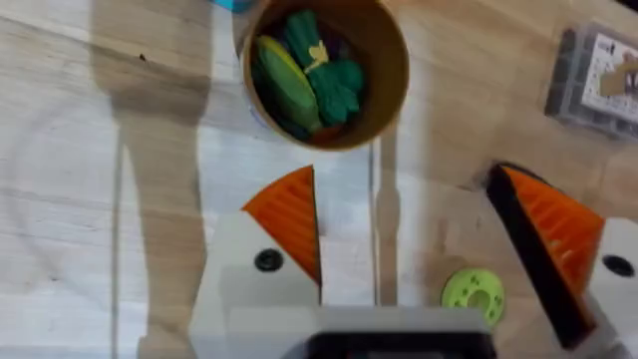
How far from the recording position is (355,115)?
1.254 feet

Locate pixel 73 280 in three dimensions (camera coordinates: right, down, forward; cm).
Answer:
(-21.5, 8.6, 32.2)

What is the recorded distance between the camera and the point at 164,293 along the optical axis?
34.8 cm

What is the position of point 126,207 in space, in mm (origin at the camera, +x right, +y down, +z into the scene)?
(-175, 23, 334)

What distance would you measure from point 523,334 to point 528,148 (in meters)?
0.26

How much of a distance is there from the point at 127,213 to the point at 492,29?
0.49 meters

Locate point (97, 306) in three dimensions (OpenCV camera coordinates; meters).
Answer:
(-0.198, 0.112, 0.329)

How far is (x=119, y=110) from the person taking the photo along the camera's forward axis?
0.33m

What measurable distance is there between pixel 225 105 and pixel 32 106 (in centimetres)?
16.1

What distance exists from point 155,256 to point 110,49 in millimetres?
194

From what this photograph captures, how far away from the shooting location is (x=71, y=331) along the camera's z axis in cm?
32.3

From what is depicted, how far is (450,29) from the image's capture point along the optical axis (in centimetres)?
45.2

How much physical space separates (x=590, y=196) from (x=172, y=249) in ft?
1.90

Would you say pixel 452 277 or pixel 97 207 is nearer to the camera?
pixel 97 207

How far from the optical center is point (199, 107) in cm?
35.5

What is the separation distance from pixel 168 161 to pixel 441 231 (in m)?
0.33

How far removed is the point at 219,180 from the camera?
361 millimetres

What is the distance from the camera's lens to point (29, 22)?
309 millimetres

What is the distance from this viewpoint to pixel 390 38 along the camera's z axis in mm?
331

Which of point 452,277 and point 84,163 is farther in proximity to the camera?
point 452,277

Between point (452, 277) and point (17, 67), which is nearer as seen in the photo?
point (17, 67)
